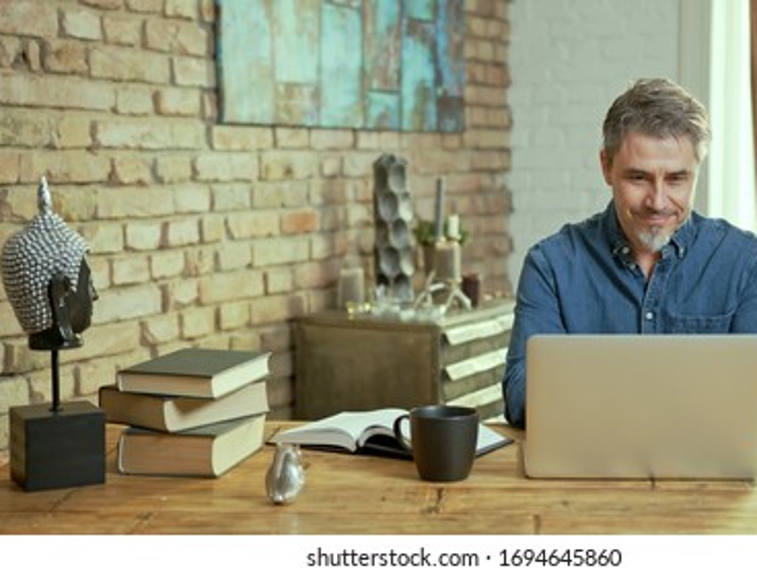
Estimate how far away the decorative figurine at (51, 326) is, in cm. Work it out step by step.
Edges: (43, 176), (56, 489)
True span ≈ 37.7 cm
Span in the image = √((56 - 43)² + (489 - 176)²) = 313 px
Focal length ≈ 2390 px
Distance from the camera = focal length × true span / span in the image = 2390 × 37.7 / 313 = 287.9 cm
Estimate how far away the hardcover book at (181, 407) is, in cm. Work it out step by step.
Edges: (103, 410), (269, 404)
True span ≈ 20.2 cm
Span in the image = √((269 - 103)² + (410 - 404)²) = 166 px
Distance from the camera = focal length × true span / span in the image = 2390 × 20.2 / 166 = 290.8 cm
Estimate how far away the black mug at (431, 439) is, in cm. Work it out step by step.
Edges: (393, 431), (478, 431)
True span ≈ 10.1 cm
Span in the image = 478 - 393 = 85 px
Distance from the camera = focal length × true span / span in the image = 2390 × 10.1 / 85 = 284.0 cm
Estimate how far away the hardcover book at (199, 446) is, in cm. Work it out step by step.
Edges: (116, 456), (264, 442)
True span ≈ 18.0 cm
Span in the image = √((264 - 116)² + (456 - 442)²) = 149 px
Distance from the camera = focal length × true span / span in the image = 2390 × 18.0 / 149 = 288.7 cm
